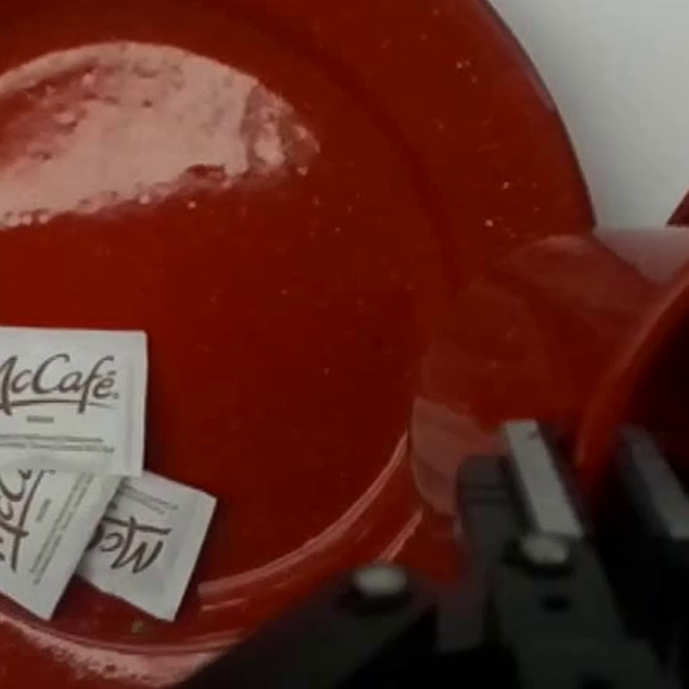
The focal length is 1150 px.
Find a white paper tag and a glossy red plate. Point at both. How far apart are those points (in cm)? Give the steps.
White paper tag: at (39, 398), depth ≈ 33.3 cm
Glossy red plate: at (110, 54), depth ≈ 31.2 cm
Difference across the image ≈ 9.7 cm
Depth difference = 33.3 - 31.2 = 2.1 cm
Distance = √(difference across the image² + depth difference²) = √(9.7² + 2.1²) = 9.9 cm
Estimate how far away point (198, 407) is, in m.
0.33
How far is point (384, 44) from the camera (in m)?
0.29
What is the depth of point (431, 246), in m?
0.31
